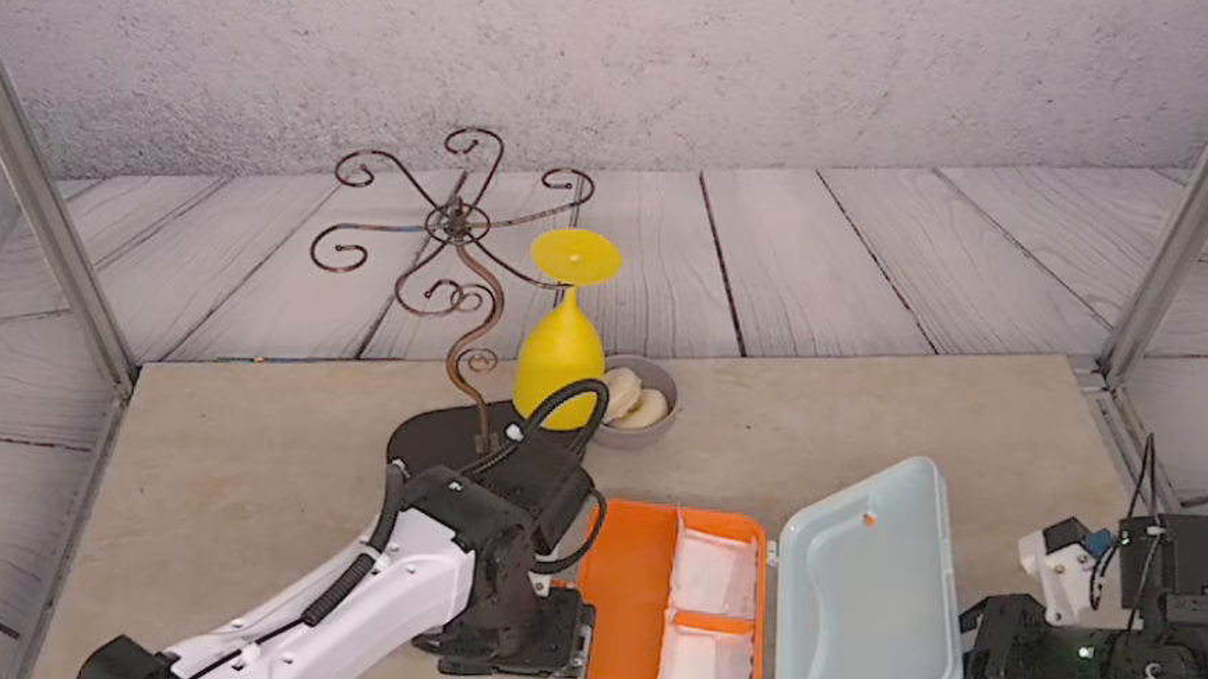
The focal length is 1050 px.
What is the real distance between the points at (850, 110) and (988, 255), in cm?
25.6
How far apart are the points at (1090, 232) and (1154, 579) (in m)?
0.622
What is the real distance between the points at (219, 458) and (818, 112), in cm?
72.5
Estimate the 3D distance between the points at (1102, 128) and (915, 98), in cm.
19.6
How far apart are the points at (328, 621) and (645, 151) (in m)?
0.684
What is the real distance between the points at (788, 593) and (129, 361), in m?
0.822
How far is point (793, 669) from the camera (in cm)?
84.0
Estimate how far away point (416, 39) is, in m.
0.974
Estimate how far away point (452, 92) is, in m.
1.012
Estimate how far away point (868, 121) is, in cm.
103.9
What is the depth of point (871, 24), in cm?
96.5
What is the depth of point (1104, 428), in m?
1.186
